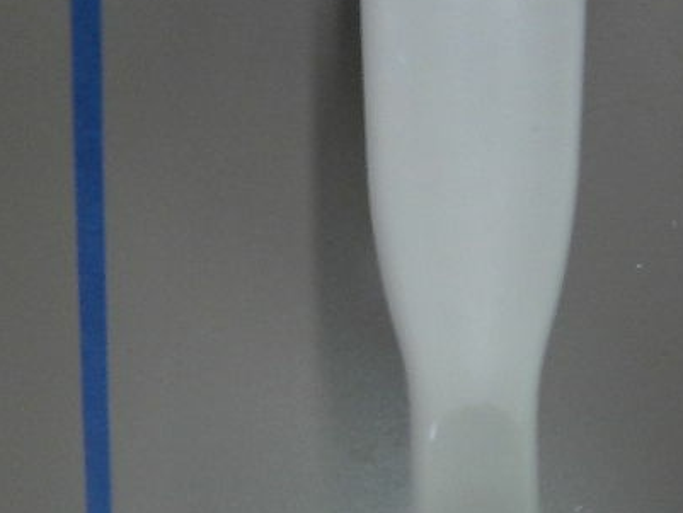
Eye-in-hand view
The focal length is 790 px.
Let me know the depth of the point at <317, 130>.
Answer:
0.277 m
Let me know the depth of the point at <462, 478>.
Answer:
0.127 m
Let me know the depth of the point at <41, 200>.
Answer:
0.292 m
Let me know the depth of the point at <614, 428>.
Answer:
0.300 m
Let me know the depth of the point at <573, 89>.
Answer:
0.152 m
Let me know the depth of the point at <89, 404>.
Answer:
0.313 m
